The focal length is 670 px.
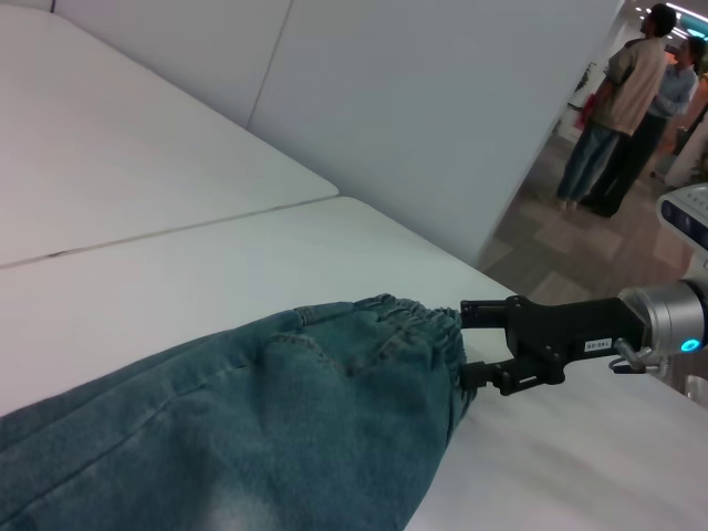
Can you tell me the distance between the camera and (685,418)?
2.317 ft

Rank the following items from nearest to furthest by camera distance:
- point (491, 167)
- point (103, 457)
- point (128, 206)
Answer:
point (103, 457) → point (128, 206) → point (491, 167)

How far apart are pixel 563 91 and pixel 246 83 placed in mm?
439

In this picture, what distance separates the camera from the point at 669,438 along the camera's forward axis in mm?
649

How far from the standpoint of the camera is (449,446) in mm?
491

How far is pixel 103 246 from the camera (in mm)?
540

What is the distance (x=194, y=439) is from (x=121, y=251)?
0.214 metres

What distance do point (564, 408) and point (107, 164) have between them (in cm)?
49.8

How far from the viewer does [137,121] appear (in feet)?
2.694

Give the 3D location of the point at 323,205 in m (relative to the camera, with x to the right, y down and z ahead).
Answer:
(-0.028, -0.078, 0.826)

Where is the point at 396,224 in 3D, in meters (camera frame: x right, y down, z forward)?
(0.065, -0.059, 0.882)

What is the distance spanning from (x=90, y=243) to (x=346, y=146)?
0.456 m

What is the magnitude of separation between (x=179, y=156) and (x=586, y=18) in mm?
479

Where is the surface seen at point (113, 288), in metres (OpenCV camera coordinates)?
(-0.170, 0.014, 0.495)

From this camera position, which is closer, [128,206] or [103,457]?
[103,457]

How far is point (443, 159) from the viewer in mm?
861

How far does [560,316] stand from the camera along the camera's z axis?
20.46 inches

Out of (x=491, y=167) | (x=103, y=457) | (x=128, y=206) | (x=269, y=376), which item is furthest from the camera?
(x=491, y=167)

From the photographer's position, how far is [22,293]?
0.448 meters

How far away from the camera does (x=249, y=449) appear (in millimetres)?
397

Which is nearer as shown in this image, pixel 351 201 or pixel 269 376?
pixel 269 376

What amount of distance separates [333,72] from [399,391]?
0.552m

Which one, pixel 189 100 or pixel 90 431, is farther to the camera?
pixel 189 100
